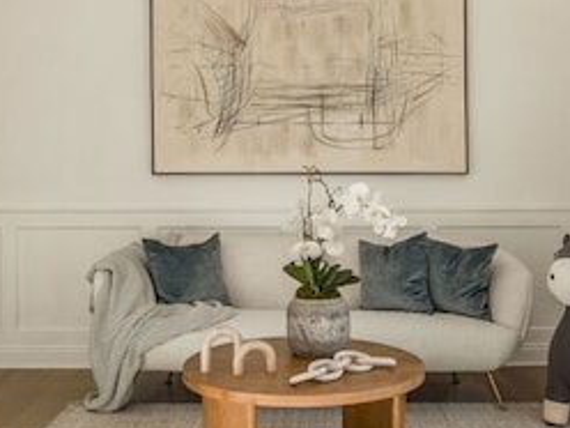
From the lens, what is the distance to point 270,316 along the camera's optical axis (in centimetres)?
426

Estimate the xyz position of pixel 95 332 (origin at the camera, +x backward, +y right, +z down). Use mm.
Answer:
(-4218, -856, 534)

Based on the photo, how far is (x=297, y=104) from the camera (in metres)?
5.02

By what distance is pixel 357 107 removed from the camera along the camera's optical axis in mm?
5016

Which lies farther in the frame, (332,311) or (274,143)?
(274,143)

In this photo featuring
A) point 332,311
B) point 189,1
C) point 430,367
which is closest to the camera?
point 332,311

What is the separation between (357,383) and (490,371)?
1467mm

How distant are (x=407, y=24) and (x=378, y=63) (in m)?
0.27

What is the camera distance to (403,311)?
4.28 meters

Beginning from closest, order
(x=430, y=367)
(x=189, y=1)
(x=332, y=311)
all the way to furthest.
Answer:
(x=332, y=311) → (x=430, y=367) → (x=189, y=1)

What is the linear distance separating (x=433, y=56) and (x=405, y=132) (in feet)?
1.45

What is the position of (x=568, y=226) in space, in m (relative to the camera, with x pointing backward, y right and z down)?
(-5.05, 1.57, 0.07)

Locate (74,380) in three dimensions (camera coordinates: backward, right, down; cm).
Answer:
(-478, -107, 85)

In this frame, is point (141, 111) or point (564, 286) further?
point (141, 111)

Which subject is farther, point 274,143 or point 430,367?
point 274,143

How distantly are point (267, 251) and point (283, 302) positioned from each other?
27 centimetres

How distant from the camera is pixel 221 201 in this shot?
5.08m

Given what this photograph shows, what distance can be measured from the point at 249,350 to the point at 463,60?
2.42 metres

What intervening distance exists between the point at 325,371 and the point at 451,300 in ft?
4.55

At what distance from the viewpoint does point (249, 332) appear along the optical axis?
13.5ft

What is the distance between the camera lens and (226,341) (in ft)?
12.1

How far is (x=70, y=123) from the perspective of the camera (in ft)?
16.7

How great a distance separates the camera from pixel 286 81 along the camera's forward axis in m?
5.01
